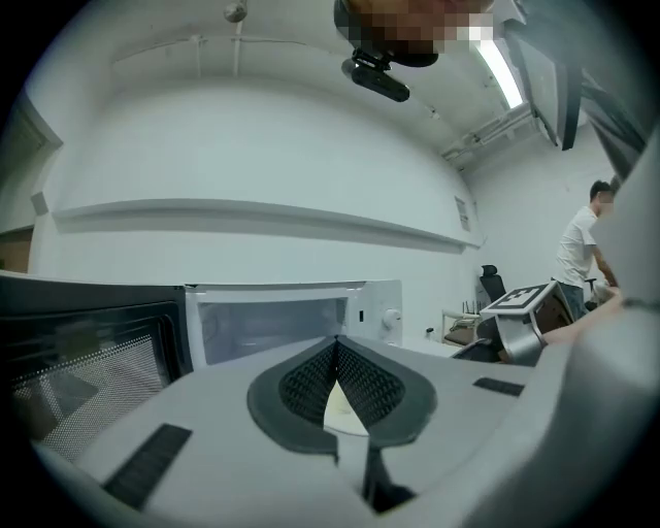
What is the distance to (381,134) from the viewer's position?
54.60 inches

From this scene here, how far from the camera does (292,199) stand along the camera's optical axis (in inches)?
36.29

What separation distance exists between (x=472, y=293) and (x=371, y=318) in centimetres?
287.8

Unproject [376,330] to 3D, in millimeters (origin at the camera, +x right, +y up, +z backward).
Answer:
(91, -136, -285)

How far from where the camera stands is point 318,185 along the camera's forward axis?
39.52 inches

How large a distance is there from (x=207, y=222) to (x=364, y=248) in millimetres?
1167

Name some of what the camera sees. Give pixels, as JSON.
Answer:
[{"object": "person", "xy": [584, 242]}]

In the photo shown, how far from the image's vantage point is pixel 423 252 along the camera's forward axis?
5.140 ft

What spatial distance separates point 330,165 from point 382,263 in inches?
35.63

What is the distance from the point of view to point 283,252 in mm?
1011

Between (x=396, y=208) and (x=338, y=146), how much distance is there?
725mm

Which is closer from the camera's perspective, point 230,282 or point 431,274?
point 230,282

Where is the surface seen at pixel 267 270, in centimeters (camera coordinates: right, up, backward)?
(-40.7, -5.8, -95.5)

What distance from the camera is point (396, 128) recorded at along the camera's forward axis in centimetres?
155.5

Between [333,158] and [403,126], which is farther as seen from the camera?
[403,126]

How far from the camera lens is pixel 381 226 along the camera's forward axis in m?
1.295

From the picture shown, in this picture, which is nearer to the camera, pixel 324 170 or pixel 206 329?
pixel 206 329

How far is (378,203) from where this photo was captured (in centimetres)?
119.3
